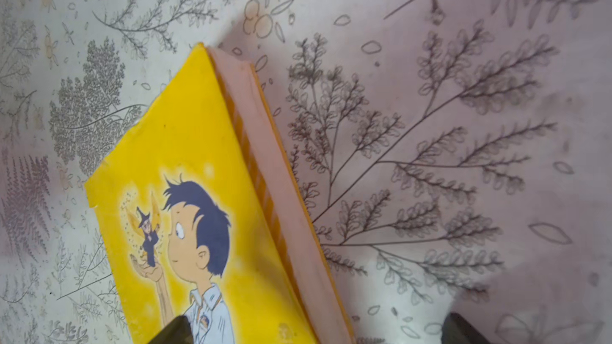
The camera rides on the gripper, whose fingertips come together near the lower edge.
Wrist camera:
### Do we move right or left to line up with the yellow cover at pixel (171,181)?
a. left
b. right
a

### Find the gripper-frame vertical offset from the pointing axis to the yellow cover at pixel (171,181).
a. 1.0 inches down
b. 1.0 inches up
b

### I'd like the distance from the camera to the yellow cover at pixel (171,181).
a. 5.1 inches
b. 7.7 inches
a

